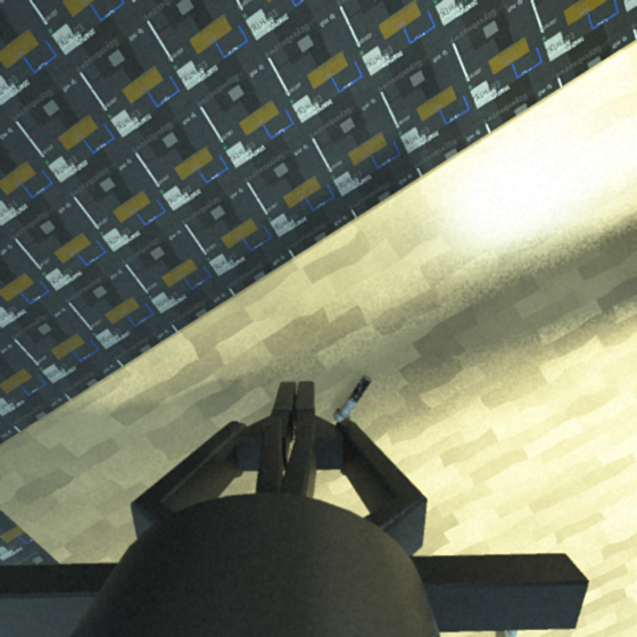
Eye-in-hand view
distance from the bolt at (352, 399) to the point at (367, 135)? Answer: 933 mm
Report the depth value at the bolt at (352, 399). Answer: 191 mm
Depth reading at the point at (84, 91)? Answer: 789 mm
